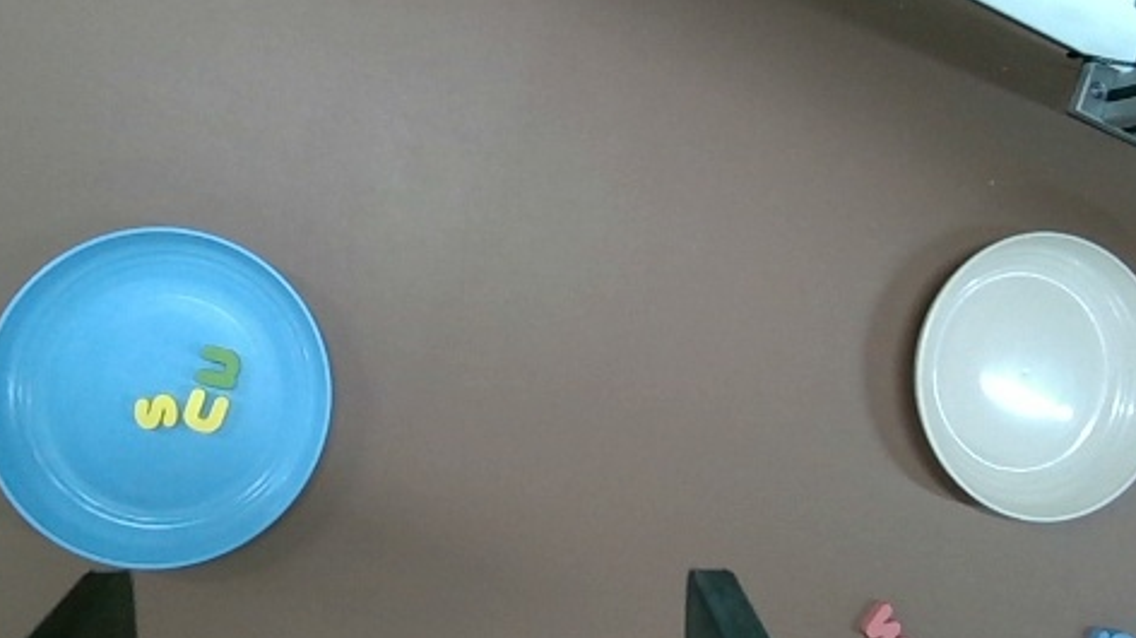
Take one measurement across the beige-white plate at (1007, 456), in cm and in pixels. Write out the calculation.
Physical span ≈ 20.1 cm
Edges: (1043, 232), (1043, 521)
Span in pixels = 521 − 232 = 289 px
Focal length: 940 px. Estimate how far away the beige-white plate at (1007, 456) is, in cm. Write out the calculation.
Depth = focal length × physical span ÷ span in pixels = 940 × 20.1 ÷ 289 = 65.4 cm
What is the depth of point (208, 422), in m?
0.561
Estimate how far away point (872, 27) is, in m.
0.655
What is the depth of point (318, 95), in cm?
59.0
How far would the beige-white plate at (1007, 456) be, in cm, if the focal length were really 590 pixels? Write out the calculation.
Depth = focal length × physical span ÷ span in pixels = 590 × 20.1 ÷ 289 = 41.0 cm
